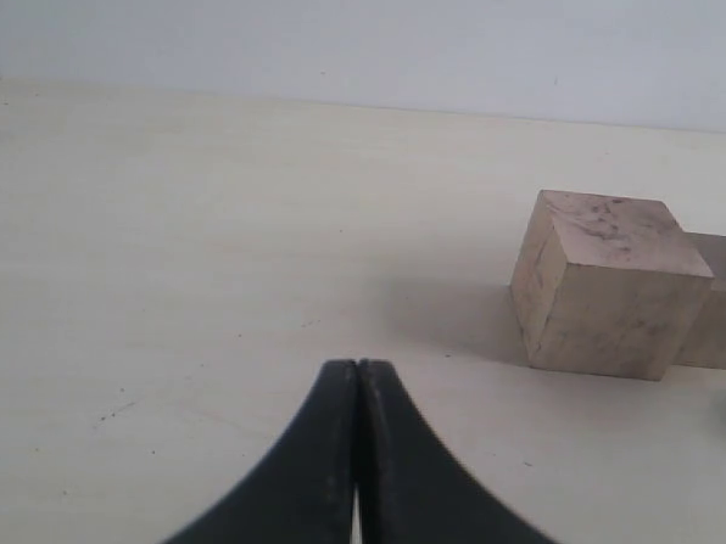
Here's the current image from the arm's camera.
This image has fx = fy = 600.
Can you measure pixel <406, 488> to pixel <199, 22> in cm? Round it. Answer: 63
How far is pixel <99, 116> located from the largest cube at pixel <603, 284> in cm? Round it. Answer: 51
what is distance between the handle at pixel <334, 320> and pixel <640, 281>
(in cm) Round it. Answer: handle not visible
